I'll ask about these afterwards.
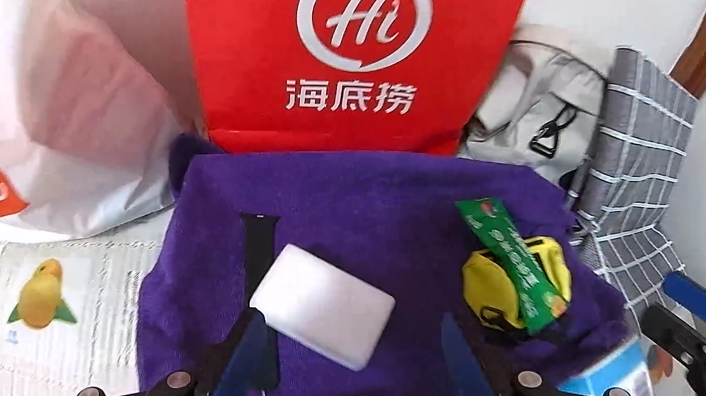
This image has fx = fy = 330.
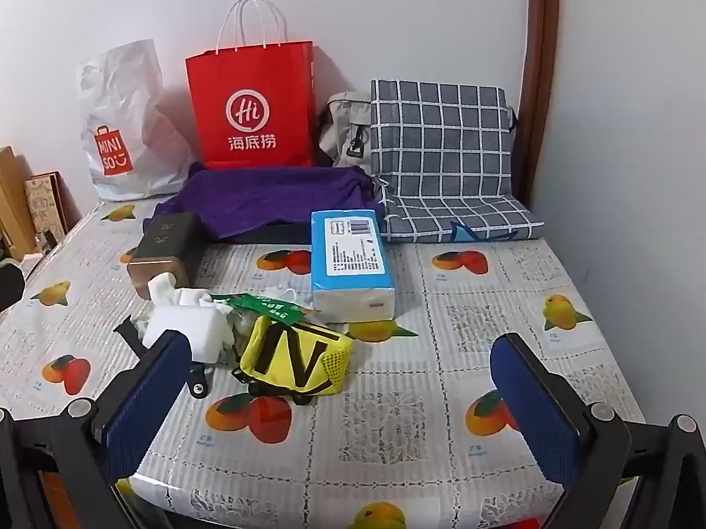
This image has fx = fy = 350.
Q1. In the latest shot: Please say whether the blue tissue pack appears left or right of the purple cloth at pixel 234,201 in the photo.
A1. right

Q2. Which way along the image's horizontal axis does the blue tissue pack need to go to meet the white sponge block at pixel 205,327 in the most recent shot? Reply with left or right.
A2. left

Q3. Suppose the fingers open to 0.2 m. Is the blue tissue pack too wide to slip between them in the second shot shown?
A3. nope

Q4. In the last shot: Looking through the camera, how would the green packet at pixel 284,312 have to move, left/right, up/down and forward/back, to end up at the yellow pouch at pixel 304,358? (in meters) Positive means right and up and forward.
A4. (+0.021, -0.043, -0.017)

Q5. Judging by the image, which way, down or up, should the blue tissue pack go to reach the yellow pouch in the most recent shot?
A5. down

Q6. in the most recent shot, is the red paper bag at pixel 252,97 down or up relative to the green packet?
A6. up

